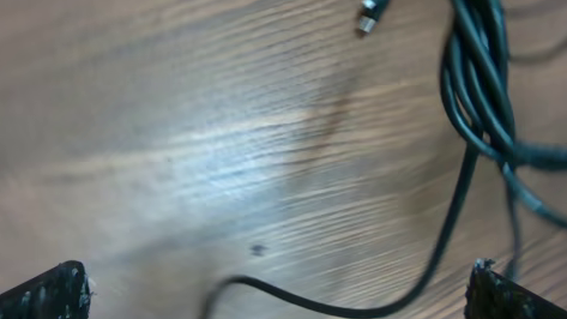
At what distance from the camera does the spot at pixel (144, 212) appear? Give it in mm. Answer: It's about 283 mm away.
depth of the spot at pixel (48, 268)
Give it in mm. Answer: The camera is 265 mm from the spot at pixel (48, 268).
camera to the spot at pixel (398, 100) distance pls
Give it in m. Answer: 0.338 m.
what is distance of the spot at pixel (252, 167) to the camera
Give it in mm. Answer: It's roughly 304 mm from the lens.
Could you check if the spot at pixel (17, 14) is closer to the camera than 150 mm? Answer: No.
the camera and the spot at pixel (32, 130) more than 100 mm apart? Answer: Yes.
